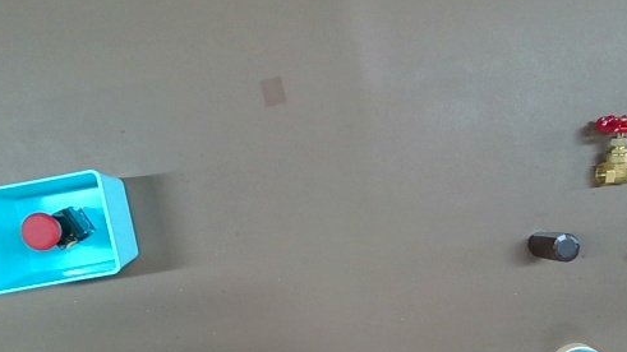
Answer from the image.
Q: How wide should I open the fingers to get around the red button? A rough figure will do. Spell it out.
A: four centimetres
Q: i need the depth for the red button
A rough figure will do. Spell it out.
A: forty-nine centimetres
